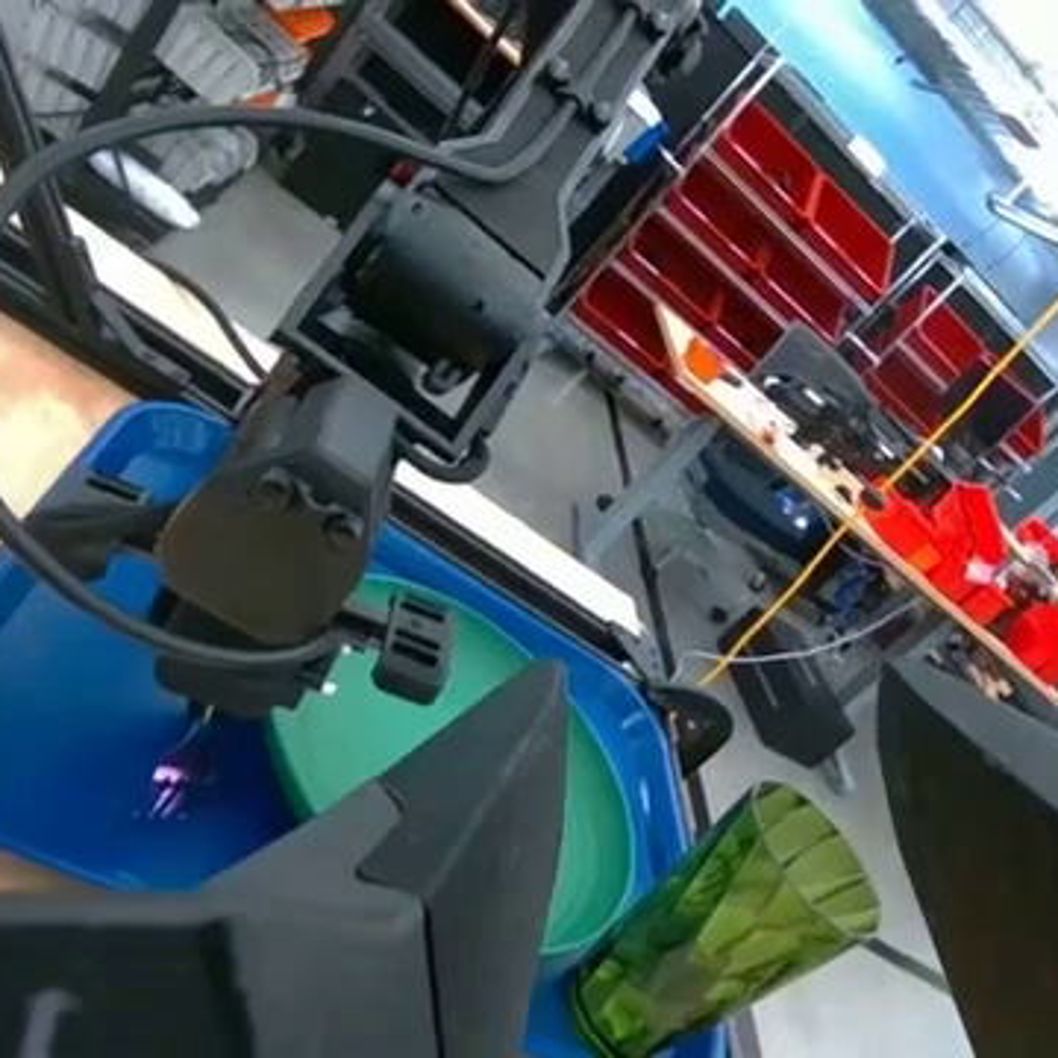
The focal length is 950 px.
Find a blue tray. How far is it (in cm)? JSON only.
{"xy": [30, 715], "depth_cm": 39.1}
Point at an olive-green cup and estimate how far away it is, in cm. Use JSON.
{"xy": [762, 906], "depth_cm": 44.0}
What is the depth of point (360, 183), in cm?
335.7
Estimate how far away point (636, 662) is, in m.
0.78
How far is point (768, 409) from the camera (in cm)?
268.8
